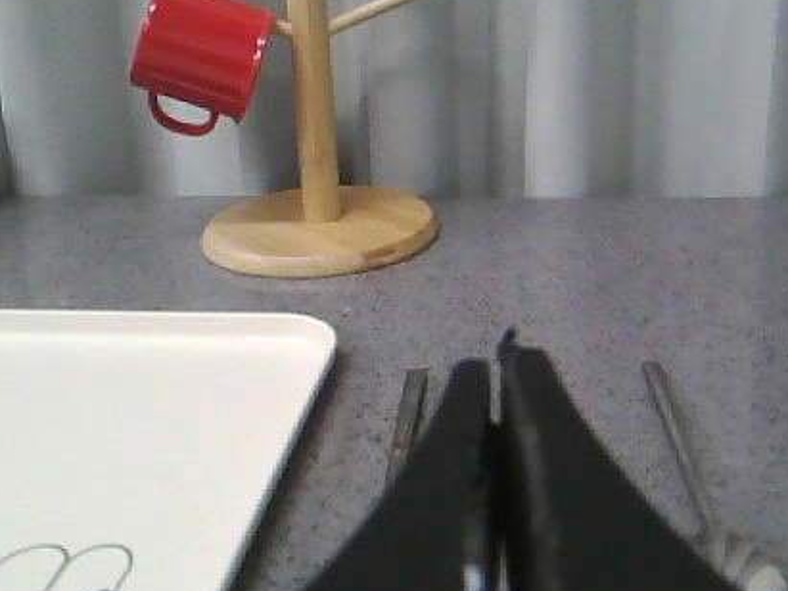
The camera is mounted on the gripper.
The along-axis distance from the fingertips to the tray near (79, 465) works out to 8.1 inches.
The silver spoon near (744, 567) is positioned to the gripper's right.
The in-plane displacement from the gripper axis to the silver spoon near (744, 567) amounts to 3.1 inches to the right and 6.0 inches down.
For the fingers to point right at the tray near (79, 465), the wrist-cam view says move down.
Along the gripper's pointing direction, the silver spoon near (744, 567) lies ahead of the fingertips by 5.5 inches.
